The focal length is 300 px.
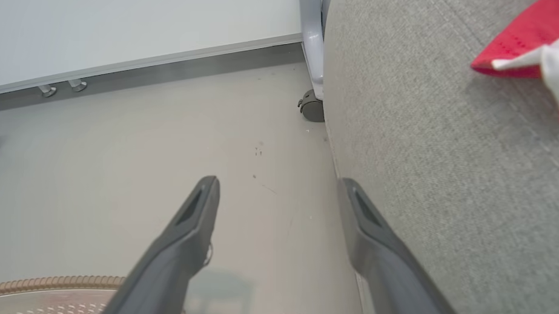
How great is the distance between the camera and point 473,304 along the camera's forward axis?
0.363 feet

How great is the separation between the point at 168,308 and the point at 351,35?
24.0cm

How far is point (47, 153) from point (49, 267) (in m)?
0.278

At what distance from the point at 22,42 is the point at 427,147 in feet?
2.597

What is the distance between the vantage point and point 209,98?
2.136ft

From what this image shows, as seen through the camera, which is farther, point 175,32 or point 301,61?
point 301,61

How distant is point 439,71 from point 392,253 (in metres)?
0.108

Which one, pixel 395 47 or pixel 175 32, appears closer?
pixel 395 47

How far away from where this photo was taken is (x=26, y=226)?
499mm

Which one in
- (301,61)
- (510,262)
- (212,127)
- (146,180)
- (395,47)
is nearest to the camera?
(510,262)

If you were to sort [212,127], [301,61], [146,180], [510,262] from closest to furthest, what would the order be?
[510,262] → [146,180] → [212,127] → [301,61]

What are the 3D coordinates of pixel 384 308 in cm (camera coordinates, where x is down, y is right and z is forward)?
(3.6, 2.5, 7.0)

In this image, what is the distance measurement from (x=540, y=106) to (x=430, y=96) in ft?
0.153

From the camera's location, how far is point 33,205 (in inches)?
20.78

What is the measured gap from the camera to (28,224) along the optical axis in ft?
1.645

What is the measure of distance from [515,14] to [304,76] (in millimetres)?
542

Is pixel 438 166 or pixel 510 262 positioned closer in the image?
pixel 510 262

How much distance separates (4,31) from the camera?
568 mm

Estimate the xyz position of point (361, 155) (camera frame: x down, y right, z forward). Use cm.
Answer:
(-0.1, 5.9, 21.6)

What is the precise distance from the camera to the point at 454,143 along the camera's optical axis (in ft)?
0.425

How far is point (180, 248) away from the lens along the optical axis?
0.078m

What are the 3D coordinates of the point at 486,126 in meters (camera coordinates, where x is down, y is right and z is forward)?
(-0.012, 0.081, 0.119)

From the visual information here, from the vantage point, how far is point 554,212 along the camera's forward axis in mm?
93
